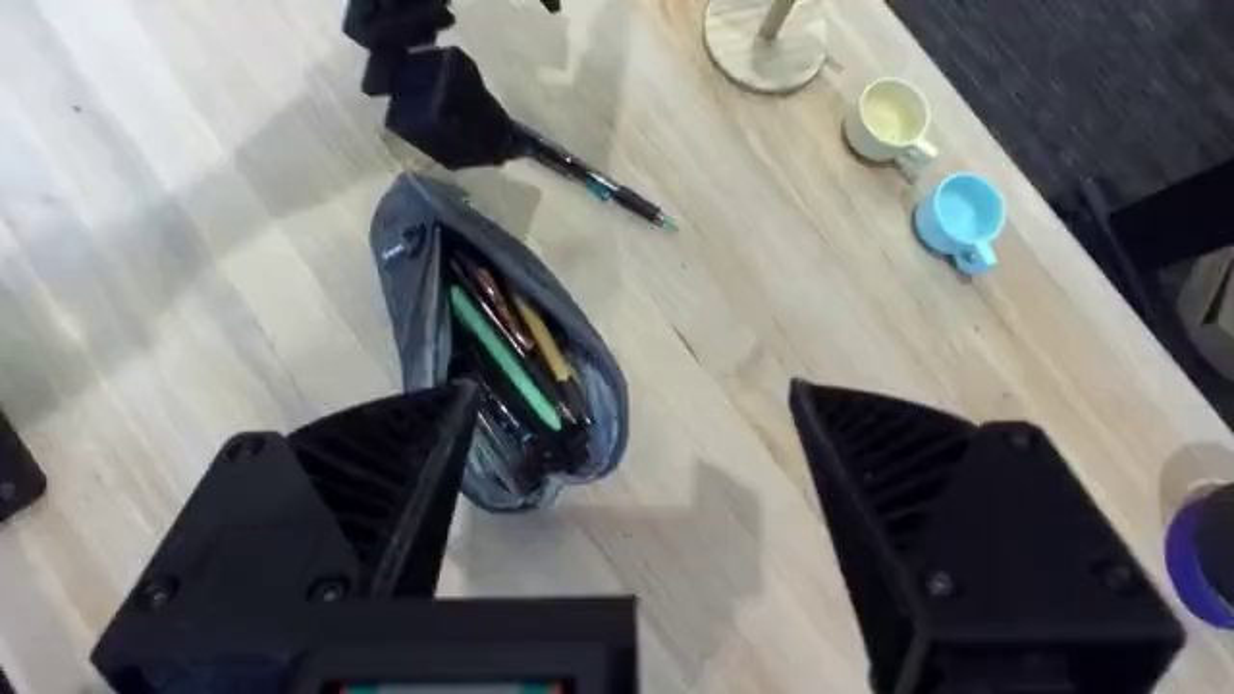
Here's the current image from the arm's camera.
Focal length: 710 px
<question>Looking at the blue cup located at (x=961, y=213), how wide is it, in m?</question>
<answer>0.058</answer>
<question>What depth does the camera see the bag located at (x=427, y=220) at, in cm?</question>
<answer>40.9</answer>
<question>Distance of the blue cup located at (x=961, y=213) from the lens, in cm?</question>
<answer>53.1</answer>
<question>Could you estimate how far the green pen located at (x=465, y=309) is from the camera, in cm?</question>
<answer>44.6</answer>
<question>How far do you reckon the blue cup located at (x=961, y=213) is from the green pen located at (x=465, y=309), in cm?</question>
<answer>37.2</answer>
